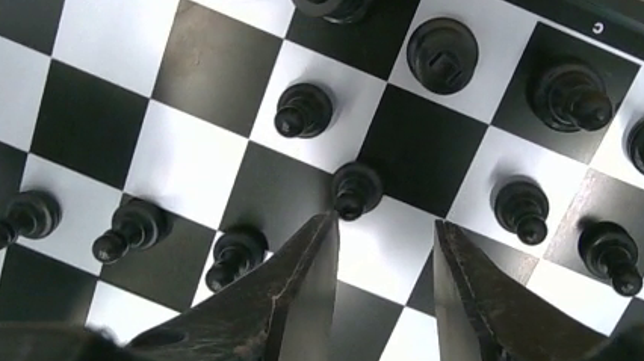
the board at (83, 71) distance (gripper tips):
10 centimeters
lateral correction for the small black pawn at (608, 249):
right
